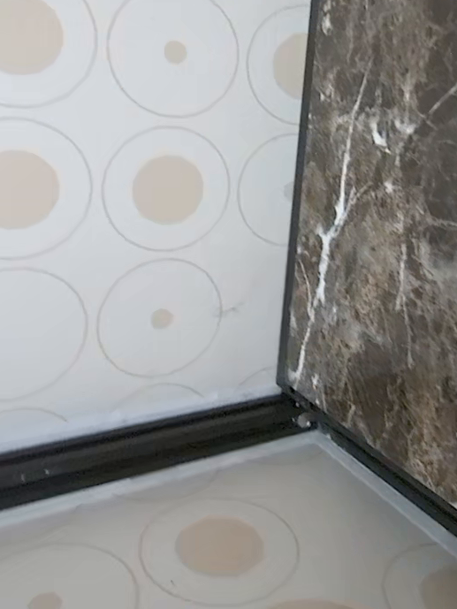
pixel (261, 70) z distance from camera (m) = 0.483
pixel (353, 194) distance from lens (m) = 0.436
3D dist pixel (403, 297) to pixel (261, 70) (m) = 0.226
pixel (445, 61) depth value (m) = 0.345
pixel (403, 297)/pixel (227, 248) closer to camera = pixel (403, 297)
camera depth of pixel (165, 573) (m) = 0.436
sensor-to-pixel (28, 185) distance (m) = 0.438
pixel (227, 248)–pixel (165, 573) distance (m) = 0.244
